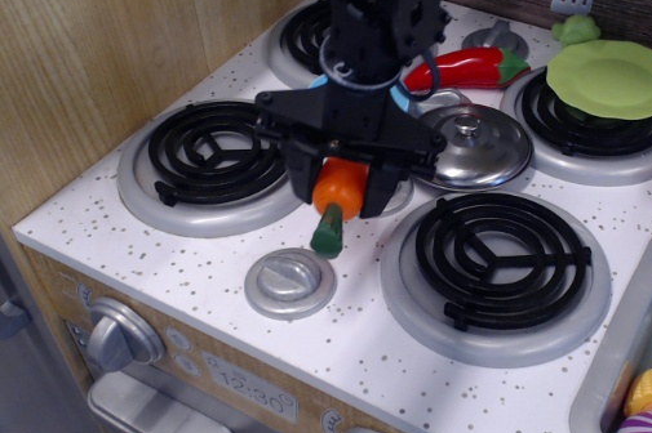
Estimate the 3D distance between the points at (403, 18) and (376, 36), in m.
0.017
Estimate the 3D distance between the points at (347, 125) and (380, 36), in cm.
6.6
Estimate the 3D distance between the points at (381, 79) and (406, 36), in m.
0.030
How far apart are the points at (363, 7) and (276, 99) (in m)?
0.087
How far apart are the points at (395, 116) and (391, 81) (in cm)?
5.0
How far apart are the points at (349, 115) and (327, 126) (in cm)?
1.6
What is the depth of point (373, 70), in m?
0.360
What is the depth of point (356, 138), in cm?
40.4
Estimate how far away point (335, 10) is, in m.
0.351
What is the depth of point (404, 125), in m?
0.415
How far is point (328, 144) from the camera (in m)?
0.423
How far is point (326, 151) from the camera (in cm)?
42.8
